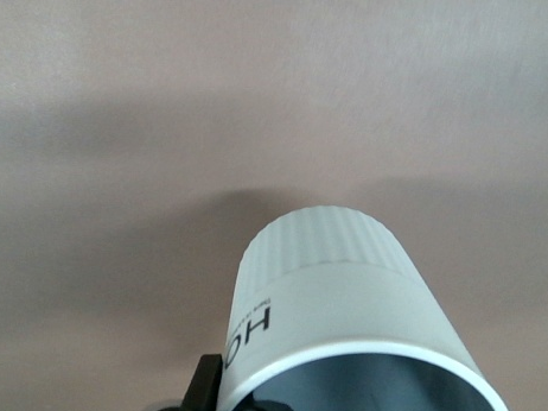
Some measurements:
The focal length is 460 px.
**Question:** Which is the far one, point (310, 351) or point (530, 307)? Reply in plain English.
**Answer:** Point (530, 307) is the farther one.

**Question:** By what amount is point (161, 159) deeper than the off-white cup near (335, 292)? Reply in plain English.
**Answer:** 14.0 centimeters, approximately.

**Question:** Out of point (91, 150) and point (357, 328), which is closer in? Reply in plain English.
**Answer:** Point (357, 328) is closer to the camera.

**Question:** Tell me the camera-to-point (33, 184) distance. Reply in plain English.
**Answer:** I'd estimate 26.9 centimeters.

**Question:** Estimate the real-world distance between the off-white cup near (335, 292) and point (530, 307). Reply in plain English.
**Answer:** Just about 22.4 centimeters.

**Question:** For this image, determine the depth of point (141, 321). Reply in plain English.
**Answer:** It's roughly 29.2 centimeters from the lens.

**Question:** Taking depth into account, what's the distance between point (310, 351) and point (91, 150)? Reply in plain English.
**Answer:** Somewhere around 20.6 centimeters.

